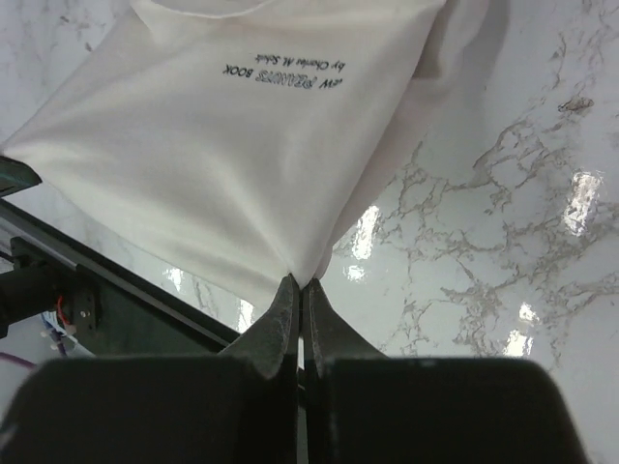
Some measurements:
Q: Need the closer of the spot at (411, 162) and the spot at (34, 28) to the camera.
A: The spot at (411, 162)
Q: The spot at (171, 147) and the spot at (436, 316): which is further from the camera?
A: The spot at (436, 316)
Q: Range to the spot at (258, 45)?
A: 205 mm
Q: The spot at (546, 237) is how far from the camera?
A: 198 mm
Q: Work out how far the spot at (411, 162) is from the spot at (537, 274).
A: 92 mm
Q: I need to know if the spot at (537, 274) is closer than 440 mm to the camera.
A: Yep
